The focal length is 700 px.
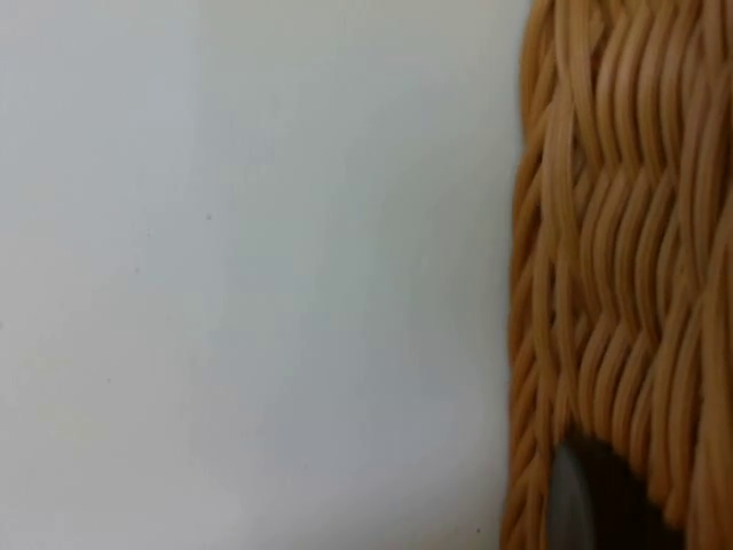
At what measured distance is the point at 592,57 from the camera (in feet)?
0.369

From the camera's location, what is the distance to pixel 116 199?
0.367 ft

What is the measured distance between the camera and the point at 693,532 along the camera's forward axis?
0.091 metres

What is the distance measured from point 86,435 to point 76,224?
0.112ft

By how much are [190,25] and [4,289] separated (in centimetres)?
5.1

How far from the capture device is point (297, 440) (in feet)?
0.446

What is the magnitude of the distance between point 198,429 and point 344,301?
3.5 cm

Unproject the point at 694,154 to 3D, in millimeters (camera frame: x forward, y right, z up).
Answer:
(89, 41, 17)

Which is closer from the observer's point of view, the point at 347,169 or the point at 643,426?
the point at 643,426

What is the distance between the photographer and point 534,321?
128 millimetres

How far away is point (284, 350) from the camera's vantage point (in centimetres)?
13.1

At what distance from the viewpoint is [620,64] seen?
4.10 inches

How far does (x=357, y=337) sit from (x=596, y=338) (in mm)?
47

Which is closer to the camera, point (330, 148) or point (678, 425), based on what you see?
point (678, 425)

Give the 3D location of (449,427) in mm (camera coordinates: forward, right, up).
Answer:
(148, 17, -30)

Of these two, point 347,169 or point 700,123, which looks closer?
point 700,123

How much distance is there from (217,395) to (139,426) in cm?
1.4

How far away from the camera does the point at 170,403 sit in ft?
0.394

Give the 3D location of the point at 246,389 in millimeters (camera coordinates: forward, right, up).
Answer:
(128, -23, -19)

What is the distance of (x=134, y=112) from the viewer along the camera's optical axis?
11.5 cm

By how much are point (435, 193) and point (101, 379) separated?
0.229 feet
